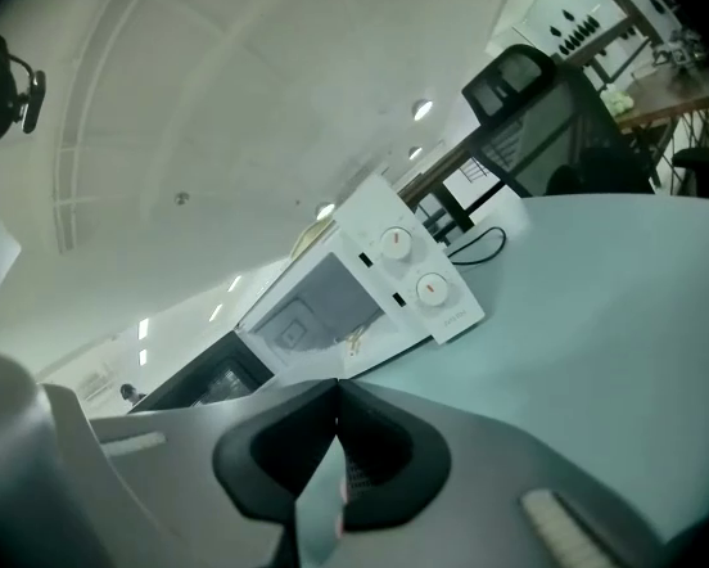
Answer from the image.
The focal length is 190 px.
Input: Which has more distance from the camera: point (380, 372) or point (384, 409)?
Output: point (380, 372)
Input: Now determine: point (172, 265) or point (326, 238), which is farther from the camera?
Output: point (172, 265)
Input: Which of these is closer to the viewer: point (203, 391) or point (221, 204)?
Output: point (203, 391)
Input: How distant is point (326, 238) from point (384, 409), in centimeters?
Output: 28.3
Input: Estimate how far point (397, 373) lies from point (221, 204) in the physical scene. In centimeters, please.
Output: 382.6
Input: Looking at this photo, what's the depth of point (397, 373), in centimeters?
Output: 31.3
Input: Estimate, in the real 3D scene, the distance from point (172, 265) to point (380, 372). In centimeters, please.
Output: 368.0
